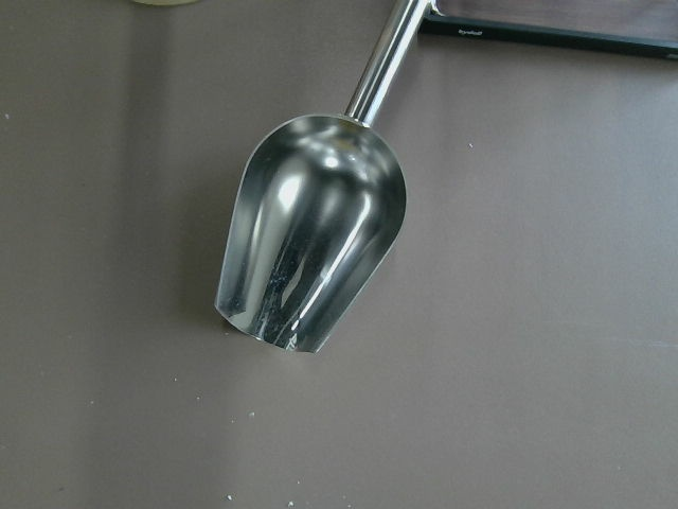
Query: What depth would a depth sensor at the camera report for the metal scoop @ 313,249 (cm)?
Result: 29.7
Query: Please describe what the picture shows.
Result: The picture shows an empty, shiny metal scoop lying on a brownish-grey surface with a few small pale specks, while parts of other objects are visible along the top edge.
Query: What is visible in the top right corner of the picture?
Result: It is part of a flat object with a black edge that bears small, light lettering.
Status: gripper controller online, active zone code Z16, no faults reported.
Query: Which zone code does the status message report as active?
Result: The active zone code is Z16.
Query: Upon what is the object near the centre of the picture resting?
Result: The metal scoop is resting on a plain brownish-grey surface.
